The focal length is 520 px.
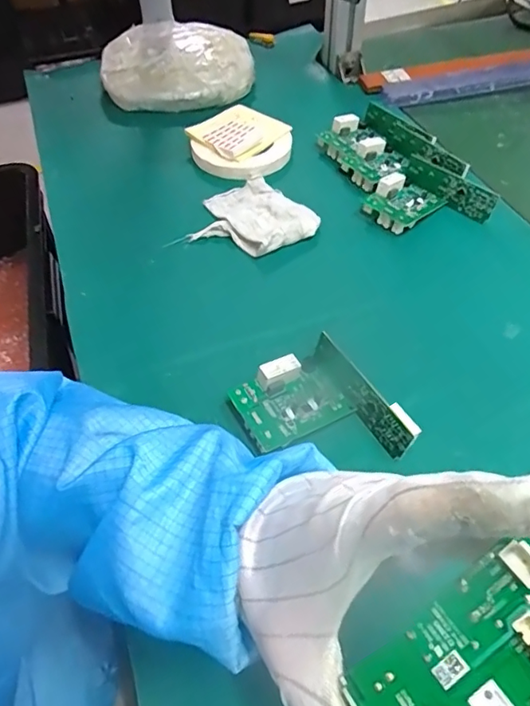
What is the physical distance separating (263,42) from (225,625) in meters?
0.80

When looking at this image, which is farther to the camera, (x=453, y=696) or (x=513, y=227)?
(x=513, y=227)

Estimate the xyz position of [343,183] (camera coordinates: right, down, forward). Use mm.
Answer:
(87, -187, 554)

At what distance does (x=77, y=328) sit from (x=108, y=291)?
0.161 feet

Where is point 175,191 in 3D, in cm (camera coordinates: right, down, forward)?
(-9.8, -17.8, 55.0)

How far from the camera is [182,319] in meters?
0.45

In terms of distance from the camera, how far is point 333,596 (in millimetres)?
198

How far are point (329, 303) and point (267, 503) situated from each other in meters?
0.23

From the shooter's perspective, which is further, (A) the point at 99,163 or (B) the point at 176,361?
(A) the point at 99,163

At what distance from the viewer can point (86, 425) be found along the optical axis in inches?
12.52

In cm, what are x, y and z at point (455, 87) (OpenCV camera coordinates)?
(24.9, -34.7, 64.7)

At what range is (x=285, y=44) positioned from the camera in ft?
2.44

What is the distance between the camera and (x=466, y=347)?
1.408ft

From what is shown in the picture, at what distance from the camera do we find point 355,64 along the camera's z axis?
0.67m

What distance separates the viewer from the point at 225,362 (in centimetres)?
43.6

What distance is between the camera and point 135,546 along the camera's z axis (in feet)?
0.83

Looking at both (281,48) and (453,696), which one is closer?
(453,696)

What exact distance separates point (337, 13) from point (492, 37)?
0.40 meters

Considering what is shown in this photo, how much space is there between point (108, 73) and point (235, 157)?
236mm

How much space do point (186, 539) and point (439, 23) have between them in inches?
36.06

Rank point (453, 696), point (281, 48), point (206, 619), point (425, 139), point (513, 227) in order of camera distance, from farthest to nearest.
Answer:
point (281, 48) > point (425, 139) > point (513, 227) > point (206, 619) > point (453, 696)

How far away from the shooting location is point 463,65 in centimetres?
66.8

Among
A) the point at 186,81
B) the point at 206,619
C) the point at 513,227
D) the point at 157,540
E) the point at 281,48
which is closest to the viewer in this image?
the point at 206,619
